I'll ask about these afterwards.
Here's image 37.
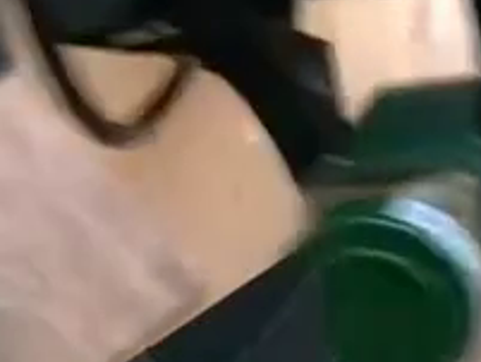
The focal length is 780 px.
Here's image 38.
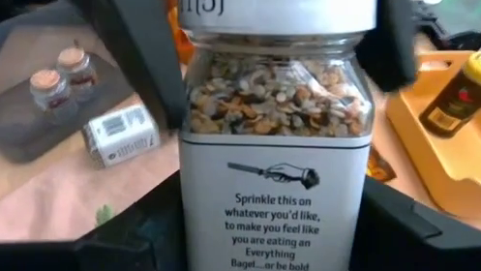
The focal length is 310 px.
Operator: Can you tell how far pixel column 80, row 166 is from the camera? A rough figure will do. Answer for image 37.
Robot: 45 centimetres.
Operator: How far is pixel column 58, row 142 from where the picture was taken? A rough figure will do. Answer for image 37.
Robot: 47 centimetres.
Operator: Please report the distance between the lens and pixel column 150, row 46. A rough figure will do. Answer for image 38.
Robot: 6 centimetres.
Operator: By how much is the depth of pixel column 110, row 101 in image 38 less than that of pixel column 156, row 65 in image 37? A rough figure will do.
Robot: 12 centimetres.
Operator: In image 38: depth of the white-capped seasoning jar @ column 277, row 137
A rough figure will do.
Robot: 7 centimetres.
